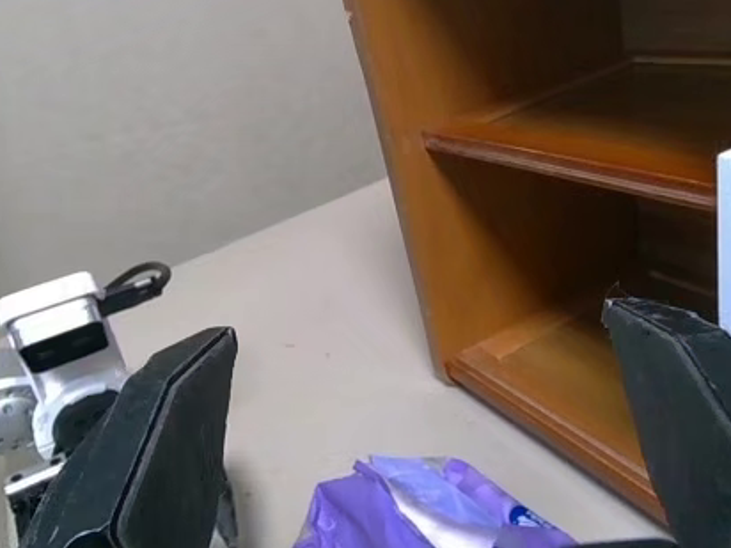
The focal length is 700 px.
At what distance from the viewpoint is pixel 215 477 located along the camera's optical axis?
3.81 inches

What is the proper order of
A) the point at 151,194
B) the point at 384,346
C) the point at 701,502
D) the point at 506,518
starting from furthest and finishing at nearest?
the point at 151,194, the point at 384,346, the point at 506,518, the point at 701,502

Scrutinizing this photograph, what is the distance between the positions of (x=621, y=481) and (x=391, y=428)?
13.9 cm

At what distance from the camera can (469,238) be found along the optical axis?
0.43 metres

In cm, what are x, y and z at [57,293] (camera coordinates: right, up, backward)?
(-14.7, -0.9, -32.3)

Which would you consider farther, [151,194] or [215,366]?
[151,194]

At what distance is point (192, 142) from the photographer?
36.45 inches

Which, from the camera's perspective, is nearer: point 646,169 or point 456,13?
point 646,169

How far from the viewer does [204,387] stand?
0.10 meters

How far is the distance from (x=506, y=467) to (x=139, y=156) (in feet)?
2.28

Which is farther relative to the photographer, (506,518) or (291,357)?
(291,357)

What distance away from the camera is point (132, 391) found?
8.7 cm

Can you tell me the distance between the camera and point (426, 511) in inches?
9.69

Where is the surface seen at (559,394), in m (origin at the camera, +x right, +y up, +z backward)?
(0.107, -0.066, -0.385)

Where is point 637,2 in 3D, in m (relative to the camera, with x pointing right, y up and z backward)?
(0.168, 0.168, -0.435)

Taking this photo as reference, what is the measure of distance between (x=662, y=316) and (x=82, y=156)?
871 mm

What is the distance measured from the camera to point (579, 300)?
0.48 m

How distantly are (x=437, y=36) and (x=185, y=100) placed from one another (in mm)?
599

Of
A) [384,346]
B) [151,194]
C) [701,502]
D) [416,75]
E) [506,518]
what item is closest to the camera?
[701,502]

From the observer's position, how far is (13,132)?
2.661ft

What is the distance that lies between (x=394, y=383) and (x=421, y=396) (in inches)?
1.01

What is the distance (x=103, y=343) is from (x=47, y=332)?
27 millimetres

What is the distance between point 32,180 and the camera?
0.84 meters
